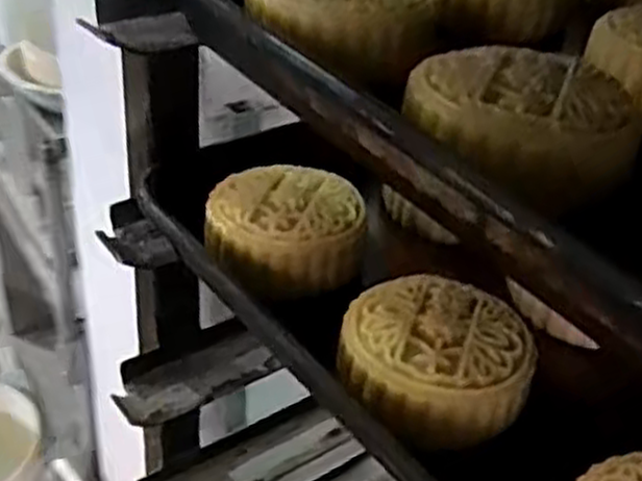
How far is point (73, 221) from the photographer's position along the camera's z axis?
1.120 meters

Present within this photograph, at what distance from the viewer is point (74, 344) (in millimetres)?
1232

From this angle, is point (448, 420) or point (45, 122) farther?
point (45, 122)

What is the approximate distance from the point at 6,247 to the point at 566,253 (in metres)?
1.671

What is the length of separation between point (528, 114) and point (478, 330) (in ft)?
0.320

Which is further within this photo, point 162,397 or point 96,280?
point 96,280

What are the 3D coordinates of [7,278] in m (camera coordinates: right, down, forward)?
(-0.646, 0.078, 1.736)

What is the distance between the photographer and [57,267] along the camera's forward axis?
1294 millimetres

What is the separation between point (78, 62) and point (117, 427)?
53.3 centimetres

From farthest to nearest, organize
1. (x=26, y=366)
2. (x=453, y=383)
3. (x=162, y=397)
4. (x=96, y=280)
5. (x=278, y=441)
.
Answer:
(x=26, y=366) → (x=96, y=280) → (x=278, y=441) → (x=162, y=397) → (x=453, y=383)

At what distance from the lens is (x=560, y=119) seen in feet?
0.721

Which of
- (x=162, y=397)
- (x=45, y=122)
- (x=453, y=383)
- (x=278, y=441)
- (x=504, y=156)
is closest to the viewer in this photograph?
(x=504, y=156)

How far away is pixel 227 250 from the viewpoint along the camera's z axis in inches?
13.26

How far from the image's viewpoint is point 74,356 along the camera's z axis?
1.229 meters

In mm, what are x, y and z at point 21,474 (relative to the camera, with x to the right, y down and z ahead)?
(-459, 359, 1291)

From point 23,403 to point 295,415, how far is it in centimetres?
108.1

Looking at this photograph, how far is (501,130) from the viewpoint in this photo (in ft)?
0.712

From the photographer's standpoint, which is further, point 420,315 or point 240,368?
point 240,368

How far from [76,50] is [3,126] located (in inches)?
18.80

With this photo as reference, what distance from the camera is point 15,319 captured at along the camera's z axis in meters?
1.765

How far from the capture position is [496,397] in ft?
0.894

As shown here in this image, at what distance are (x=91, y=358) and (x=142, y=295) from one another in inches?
34.11

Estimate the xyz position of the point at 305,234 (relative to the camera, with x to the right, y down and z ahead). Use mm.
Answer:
(-6, -2, 332)
